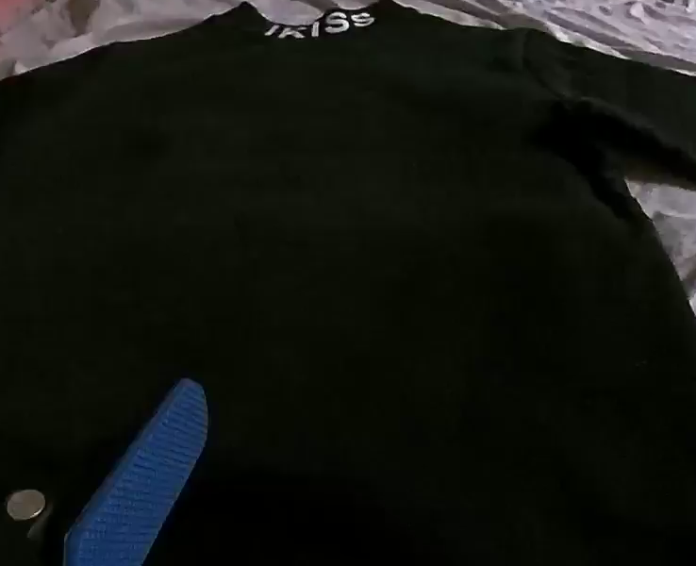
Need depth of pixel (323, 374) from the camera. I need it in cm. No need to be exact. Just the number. 21
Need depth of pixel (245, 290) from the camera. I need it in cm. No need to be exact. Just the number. 25
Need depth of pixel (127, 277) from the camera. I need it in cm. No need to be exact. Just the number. 26
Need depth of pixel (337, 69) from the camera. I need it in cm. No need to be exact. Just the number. 39
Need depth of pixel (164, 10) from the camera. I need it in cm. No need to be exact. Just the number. 55
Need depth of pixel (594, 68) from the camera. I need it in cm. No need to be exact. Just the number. 37
